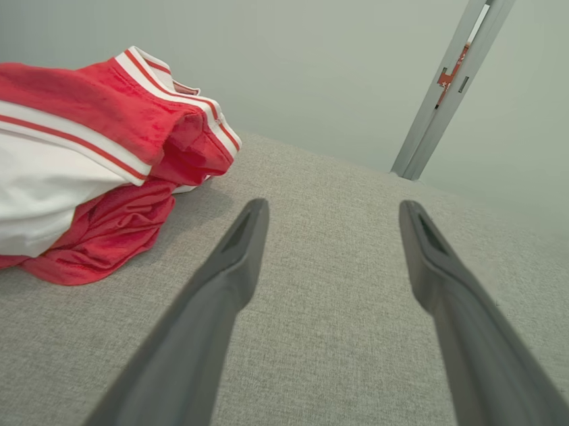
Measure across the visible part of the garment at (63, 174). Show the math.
Physical size ≈ 13.1 cm
Edge pixels: (50, 68), (77, 284)
Size in pixels = sqrt((77 - 50)^2 + (284 - 68)^2) = 218 px
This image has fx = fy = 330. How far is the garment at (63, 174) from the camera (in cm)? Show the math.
Depth = focal length * physical size / size in pixels = 330 * 13.1 / 218 = 19.8 cm
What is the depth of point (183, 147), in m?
0.228
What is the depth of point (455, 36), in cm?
64.9
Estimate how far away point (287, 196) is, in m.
0.344
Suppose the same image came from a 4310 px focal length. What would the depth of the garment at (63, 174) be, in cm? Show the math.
Depth = focal length * physical size / size in pixels = 4310 * 13.1 / 218 = 259.0 cm
